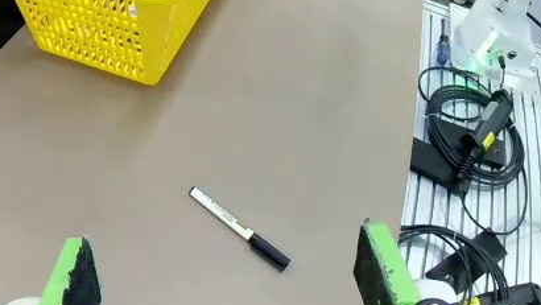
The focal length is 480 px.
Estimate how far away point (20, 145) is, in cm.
55.9
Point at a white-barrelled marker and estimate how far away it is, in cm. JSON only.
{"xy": [271, 255], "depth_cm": 48.4}
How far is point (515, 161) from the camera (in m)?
0.76
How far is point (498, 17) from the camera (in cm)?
86.2
